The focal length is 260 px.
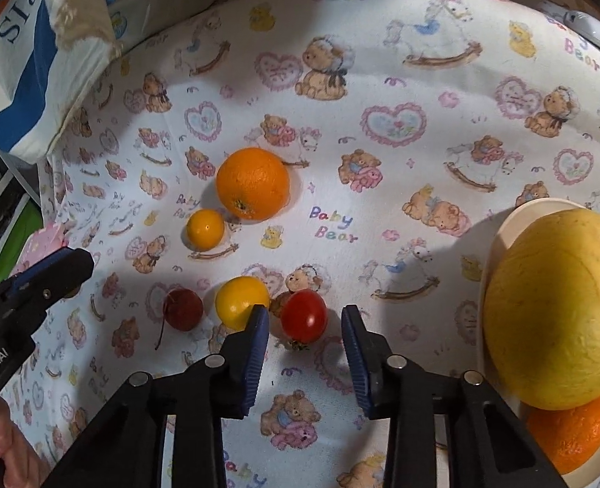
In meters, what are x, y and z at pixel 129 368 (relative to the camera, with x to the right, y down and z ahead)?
(-0.119, 0.086, 0.138)

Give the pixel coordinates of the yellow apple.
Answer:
[559,315]

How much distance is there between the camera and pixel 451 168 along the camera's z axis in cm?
14.2

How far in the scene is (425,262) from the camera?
5.72 inches

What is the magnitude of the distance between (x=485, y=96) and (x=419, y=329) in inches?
5.08

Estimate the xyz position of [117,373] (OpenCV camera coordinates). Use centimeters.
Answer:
(-13.2, 9.3, 13.6)

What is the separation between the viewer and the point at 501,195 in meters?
0.138

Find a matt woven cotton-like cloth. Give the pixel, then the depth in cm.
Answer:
[389, 65], 10.1 cm

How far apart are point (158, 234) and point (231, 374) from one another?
0.571 feet

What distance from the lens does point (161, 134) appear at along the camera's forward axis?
18.9cm

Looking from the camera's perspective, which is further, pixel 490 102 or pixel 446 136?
pixel 446 136

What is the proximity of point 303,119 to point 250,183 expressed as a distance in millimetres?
51

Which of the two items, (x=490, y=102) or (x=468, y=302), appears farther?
(x=468, y=302)

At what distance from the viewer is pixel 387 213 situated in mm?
170

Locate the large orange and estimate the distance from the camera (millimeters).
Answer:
[252, 182], 156 millimeters

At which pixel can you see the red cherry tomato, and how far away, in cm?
(303, 316), 12.2 cm

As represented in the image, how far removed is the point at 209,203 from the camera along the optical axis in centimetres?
21.3

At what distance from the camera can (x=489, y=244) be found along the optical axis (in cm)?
14.0

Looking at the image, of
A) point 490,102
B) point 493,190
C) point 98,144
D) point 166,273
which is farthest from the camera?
point 98,144

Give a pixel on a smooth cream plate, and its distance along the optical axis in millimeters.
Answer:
(520,221), 117 millimeters

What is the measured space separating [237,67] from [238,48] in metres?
0.013

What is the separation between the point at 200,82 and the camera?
14.0 centimetres

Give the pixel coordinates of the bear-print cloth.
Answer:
[389,137]
